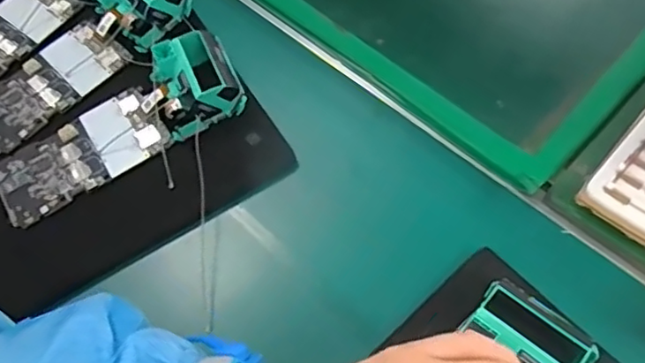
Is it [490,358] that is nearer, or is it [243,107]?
[490,358]

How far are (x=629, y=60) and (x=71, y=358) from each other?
43.7 centimetres

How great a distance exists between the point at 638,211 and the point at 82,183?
0.385 m

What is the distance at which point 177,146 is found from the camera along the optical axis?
0.468 metres

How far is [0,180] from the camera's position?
458 mm

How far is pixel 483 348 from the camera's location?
0.279 m

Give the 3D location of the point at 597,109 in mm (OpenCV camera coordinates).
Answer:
(202, -53, 459)

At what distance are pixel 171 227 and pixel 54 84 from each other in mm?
166

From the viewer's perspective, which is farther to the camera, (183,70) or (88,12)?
(88,12)

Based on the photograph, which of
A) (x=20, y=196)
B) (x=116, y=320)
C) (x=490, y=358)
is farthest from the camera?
(x=20, y=196)

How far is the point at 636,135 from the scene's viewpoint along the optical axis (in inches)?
16.69

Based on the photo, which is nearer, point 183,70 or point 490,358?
point 490,358

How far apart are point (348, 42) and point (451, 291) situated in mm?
222

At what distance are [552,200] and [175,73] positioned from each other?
290mm

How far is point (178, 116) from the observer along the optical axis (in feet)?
1.486

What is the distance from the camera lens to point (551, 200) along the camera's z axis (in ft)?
1.413

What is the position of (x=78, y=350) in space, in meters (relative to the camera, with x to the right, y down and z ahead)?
(-0.124, 0.085, 0.307)

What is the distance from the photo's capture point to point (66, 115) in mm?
484

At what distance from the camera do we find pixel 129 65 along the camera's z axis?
51.1cm

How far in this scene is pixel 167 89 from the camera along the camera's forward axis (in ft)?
1.546

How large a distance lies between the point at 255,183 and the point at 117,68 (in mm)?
161

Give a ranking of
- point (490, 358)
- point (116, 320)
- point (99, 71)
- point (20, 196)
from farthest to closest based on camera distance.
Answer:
point (99, 71), point (20, 196), point (116, 320), point (490, 358)

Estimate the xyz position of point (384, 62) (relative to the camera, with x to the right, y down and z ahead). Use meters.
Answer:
(0.050, -0.097, 0.503)
